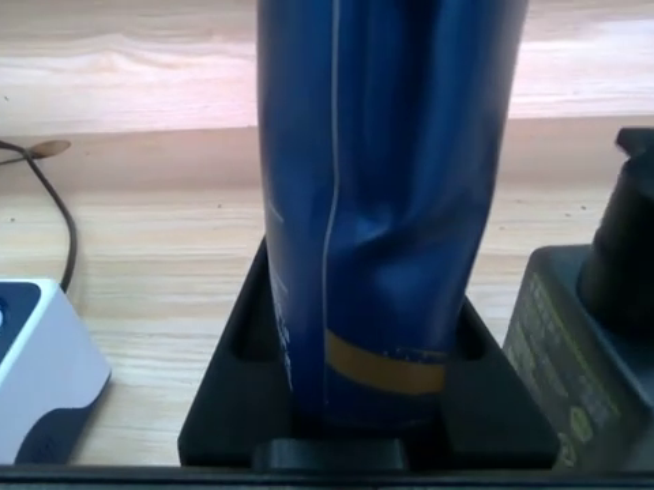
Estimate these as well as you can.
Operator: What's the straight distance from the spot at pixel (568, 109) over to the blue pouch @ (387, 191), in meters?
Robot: 0.494
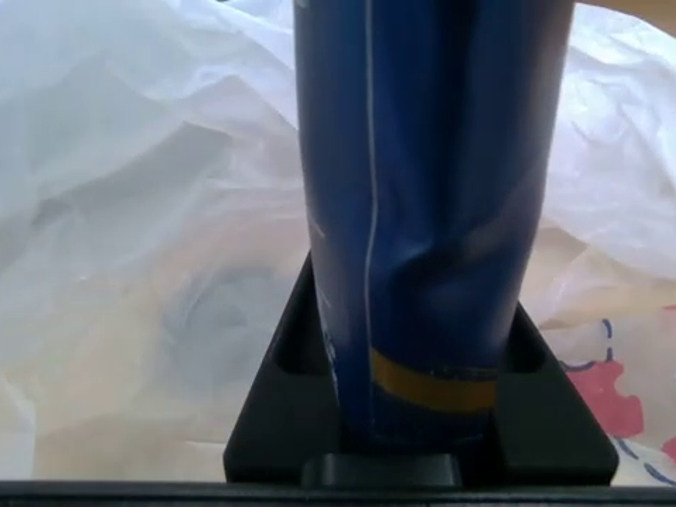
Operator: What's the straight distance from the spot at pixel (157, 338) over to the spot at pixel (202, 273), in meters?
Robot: 0.029
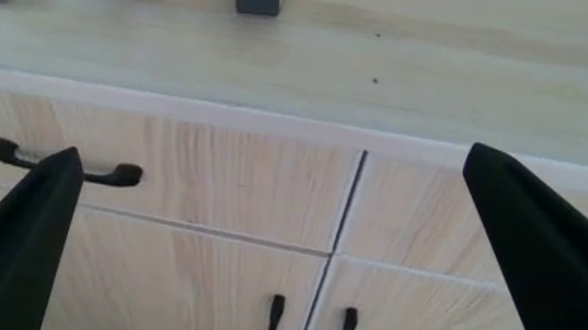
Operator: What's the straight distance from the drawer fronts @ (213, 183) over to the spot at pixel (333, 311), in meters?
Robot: 0.246
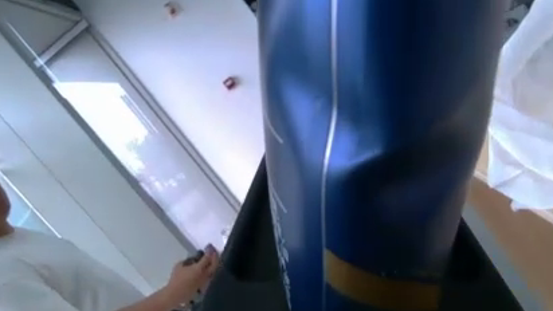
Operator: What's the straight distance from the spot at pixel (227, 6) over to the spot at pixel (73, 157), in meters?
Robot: 1.338
